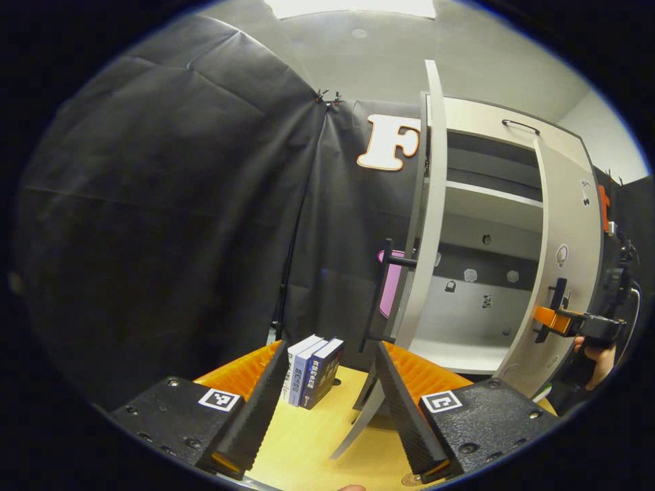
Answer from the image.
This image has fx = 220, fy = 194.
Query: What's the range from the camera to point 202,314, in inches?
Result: The camera is 17.4 in from point 202,314.
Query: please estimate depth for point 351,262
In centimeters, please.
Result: Maybe 71.6 cm.
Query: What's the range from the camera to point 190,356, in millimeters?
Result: 410 mm or so.
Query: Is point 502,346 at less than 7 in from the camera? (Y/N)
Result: N.
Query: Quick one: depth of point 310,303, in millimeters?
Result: Around 714 mm.
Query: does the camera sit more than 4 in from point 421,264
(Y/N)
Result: Y.
